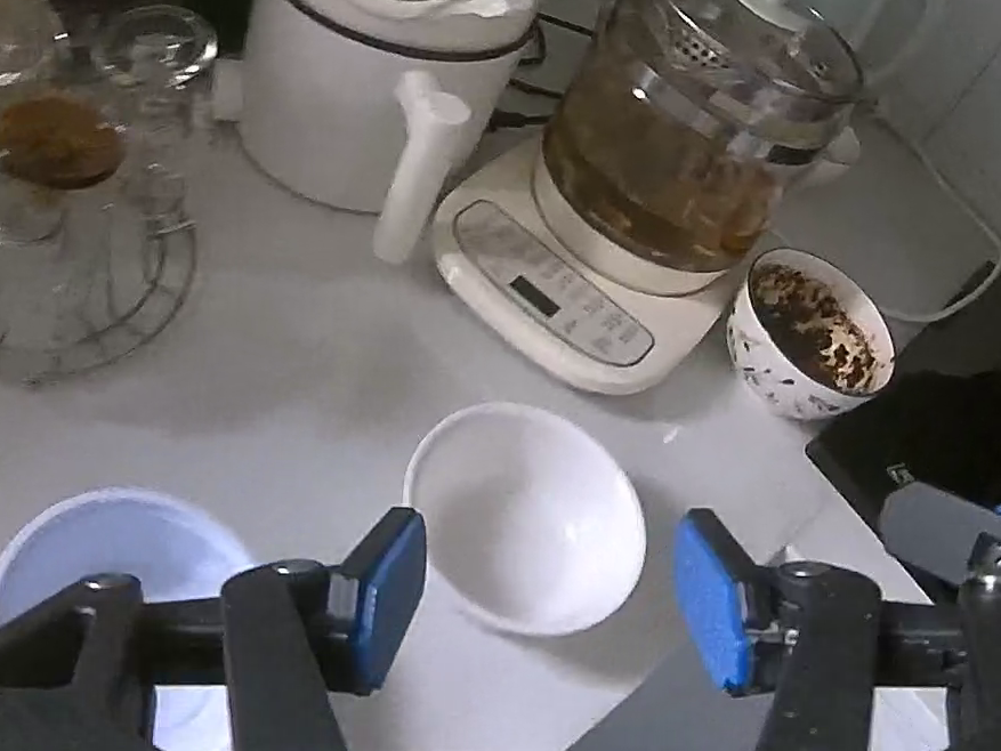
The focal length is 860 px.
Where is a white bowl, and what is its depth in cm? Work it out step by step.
Pixel: (532, 517)
Edges: (444, 582), (608, 453)
Apparent span = √((608 − 444)² + (582 − 453)²) = 209 px
Actual span ≈ 10.4 cm
Depth = focal length × actual span ÷ apparent span = 860 × 10.4 ÷ 209 = 42.8 cm
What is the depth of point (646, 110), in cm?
45.6
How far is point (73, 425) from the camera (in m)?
0.37
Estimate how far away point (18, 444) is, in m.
0.35
